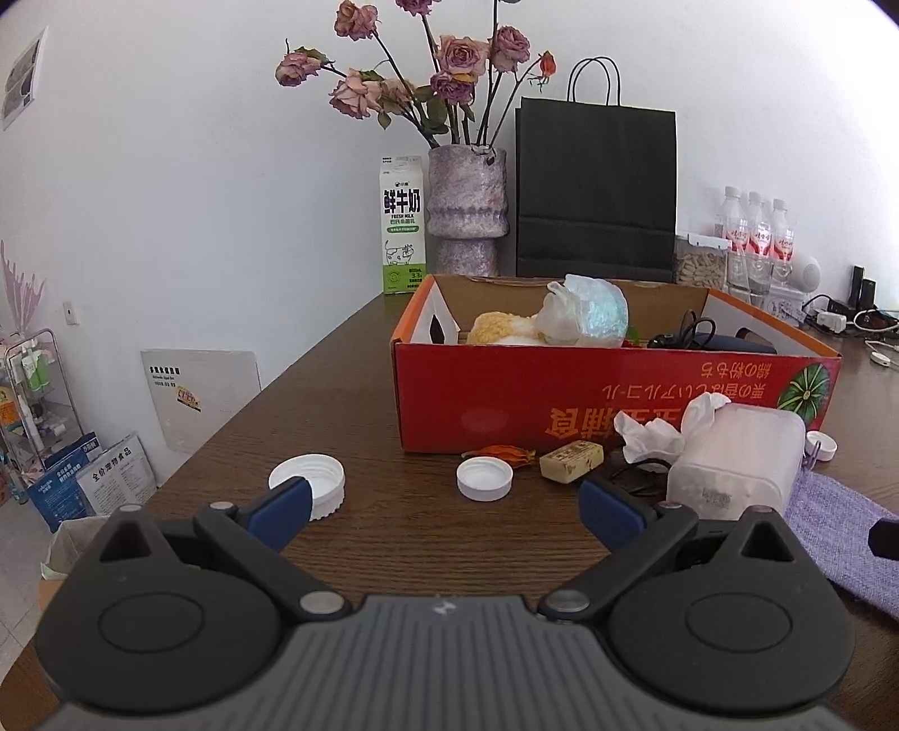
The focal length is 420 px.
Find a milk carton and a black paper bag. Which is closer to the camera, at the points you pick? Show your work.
Milk carton: at (400, 174), depth ≈ 61.7 cm
Black paper bag: at (597, 171), depth ≈ 56.1 cm
Comparison: 56.1 < 61.7
Closer: black paper bag
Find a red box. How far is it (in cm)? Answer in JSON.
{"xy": [460, 397], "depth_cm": 23.1}
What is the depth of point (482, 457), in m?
0.233
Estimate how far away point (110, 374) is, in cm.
101.7
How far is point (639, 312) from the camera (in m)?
0.429
